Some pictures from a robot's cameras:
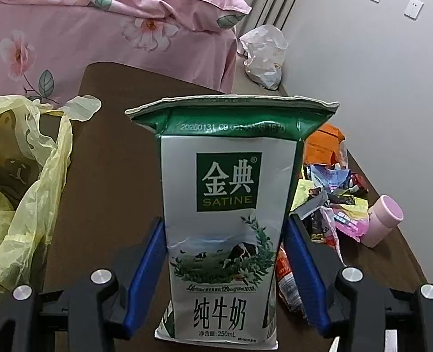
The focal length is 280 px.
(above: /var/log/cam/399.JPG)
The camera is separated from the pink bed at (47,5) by 397 millimetres.
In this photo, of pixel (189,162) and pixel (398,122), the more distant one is pixel (398,122).
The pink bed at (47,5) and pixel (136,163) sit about 427 millimetres from each other.
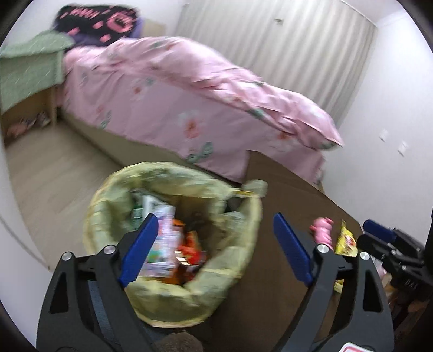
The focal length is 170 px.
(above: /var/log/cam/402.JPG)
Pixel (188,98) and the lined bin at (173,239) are 479 millimetres apart.
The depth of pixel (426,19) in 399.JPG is 714 millimetres.
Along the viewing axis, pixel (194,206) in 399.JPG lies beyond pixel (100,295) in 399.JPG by 39 millimetres.
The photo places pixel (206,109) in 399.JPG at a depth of 103 millimetres.
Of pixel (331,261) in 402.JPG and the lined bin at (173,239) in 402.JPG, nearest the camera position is pixel (331,261) in 402.JPG.
